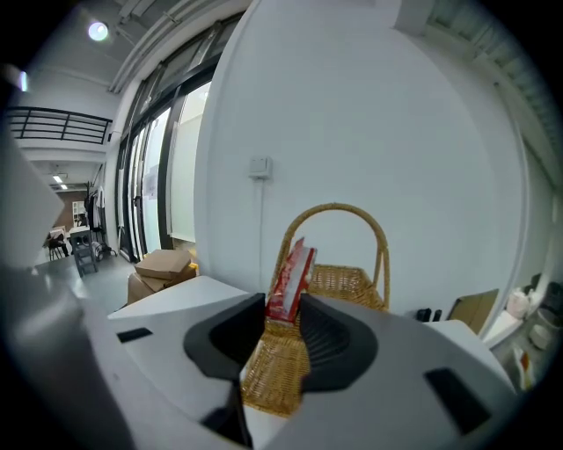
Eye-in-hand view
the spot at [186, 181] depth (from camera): 1060mm.
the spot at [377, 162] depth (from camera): 395mm.
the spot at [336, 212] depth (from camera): 461mm.
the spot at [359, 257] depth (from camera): 458mm.
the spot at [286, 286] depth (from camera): 103mm.
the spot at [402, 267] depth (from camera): 413mm.
